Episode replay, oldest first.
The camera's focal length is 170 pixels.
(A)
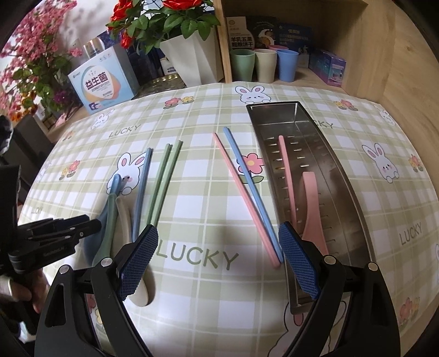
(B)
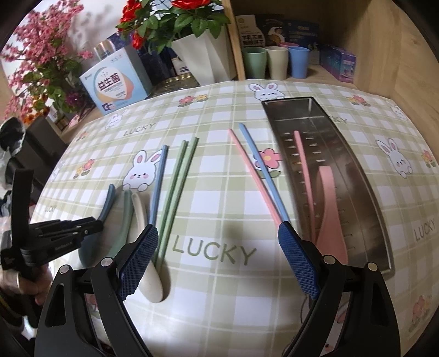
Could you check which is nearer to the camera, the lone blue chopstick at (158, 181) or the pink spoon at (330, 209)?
The pink spoon sits closer.
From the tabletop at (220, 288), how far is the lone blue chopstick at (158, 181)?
Just about 6.7 inches.
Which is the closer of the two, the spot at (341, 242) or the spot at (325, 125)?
The spot at (341, 242) is in front.
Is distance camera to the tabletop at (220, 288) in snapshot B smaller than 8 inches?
Yes.
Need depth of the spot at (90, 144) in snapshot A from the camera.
Somewhere near 13.7 inches.
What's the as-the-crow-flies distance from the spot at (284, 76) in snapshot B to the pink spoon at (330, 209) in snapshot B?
They're about 17.8 inches apart.
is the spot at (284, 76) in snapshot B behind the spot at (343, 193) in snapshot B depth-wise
Yes.
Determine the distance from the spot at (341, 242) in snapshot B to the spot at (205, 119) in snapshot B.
Around 12.0 inches.
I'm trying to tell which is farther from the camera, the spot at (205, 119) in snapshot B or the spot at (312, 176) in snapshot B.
That's the spot at (205, 119) in snapshot B.
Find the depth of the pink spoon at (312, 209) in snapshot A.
The camera is 6.4 inches from the pink spoon at (312, 209) in snapshot A.
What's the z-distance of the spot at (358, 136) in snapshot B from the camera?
About 8.6 inches.
